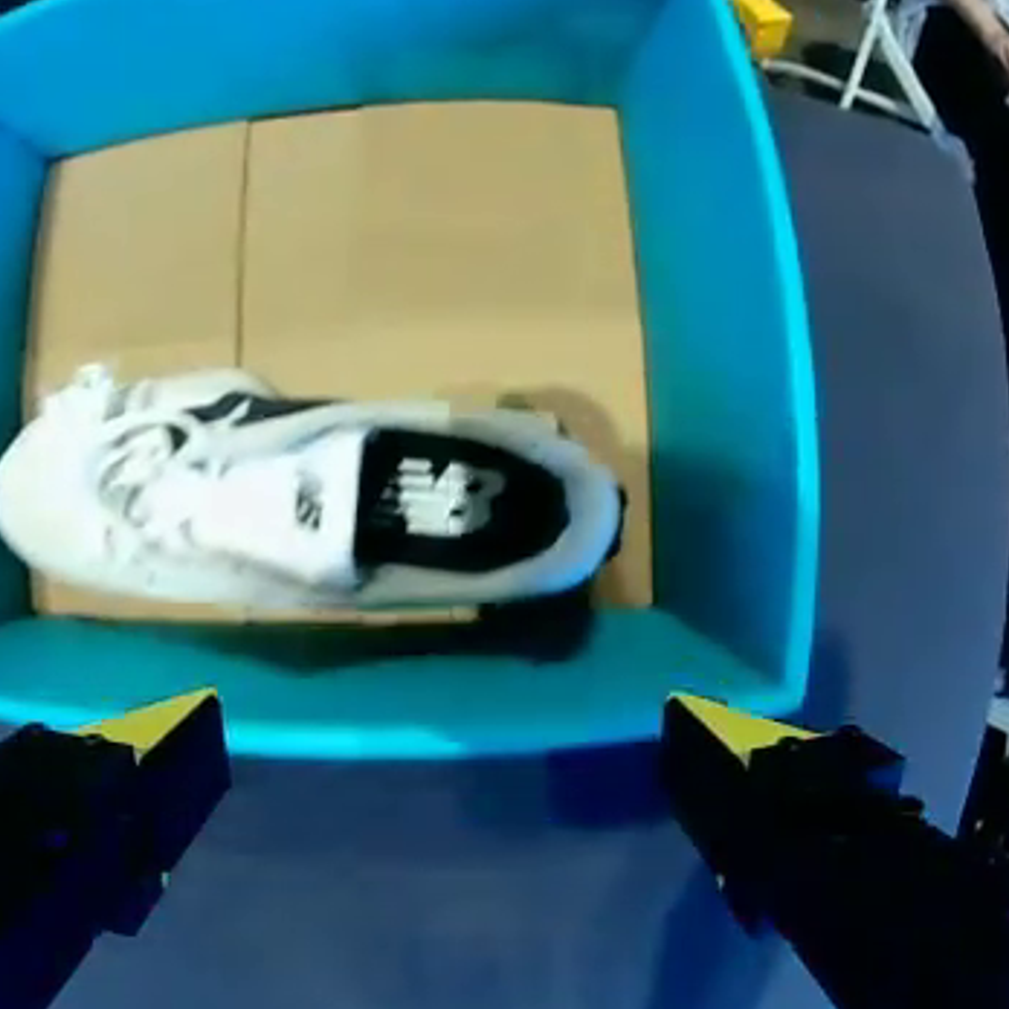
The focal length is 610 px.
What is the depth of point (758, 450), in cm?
19.3
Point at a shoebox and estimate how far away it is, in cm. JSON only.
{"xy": [439, 94], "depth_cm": 28.9}
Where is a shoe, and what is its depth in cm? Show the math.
Position in the image: (201, 491)
Opposite edges: (296, 606), (316, 401)
Size in the image = sqrt((316 - 296)**2 + (606 - 401)**2) = 206 px
True size ~ 7.0 cm
Distance = focal length * true size / size in the image = 610 * 7.0 / 206 = 20.7 cm
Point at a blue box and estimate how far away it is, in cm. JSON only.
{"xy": [291, 21], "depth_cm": 21.6}
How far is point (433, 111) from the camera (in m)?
0.30
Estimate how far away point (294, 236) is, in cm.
29.8
